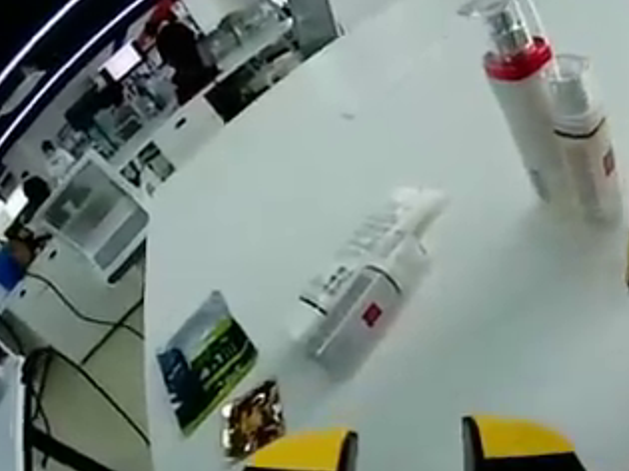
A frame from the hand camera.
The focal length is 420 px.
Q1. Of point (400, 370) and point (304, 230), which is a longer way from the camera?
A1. point (304, 230)

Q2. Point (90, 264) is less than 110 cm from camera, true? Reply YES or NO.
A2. NO

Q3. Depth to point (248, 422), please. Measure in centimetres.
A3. It's 33.2 cm away.

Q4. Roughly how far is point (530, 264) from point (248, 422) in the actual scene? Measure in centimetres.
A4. Around 25.9 cm.

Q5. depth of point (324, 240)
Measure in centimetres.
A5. I'd estimate 44.6 cm.

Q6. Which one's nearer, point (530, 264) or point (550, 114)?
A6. Point (550, 114), it seems.

